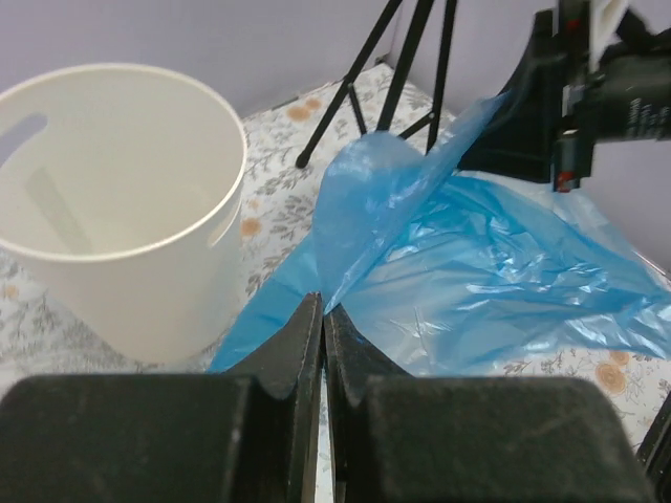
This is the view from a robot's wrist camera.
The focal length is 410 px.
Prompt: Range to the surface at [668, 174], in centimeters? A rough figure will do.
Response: 61 cm

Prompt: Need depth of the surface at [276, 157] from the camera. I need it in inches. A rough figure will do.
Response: 25 in

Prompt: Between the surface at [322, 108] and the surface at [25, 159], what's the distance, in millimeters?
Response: 495 mm

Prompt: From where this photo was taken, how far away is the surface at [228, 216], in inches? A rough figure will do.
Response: 12 in

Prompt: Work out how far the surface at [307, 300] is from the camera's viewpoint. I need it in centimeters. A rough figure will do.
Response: 13 cm

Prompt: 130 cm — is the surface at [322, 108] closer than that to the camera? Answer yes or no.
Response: Yes

